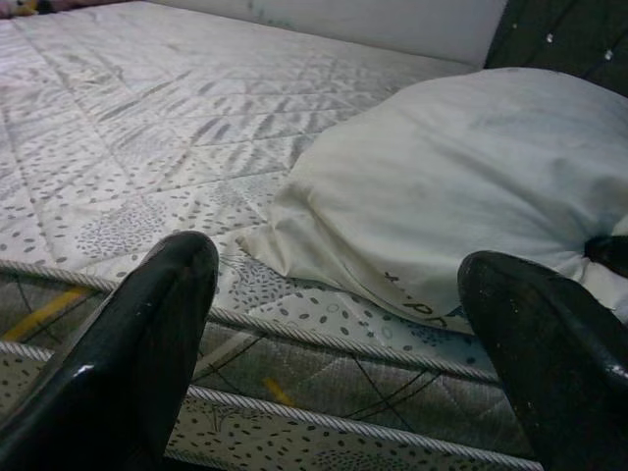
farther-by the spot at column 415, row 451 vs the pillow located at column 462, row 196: 44 millimeters
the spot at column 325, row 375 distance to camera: 315 millimeters
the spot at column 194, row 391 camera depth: 328 millimeters
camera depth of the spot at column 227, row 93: 741 millimeters
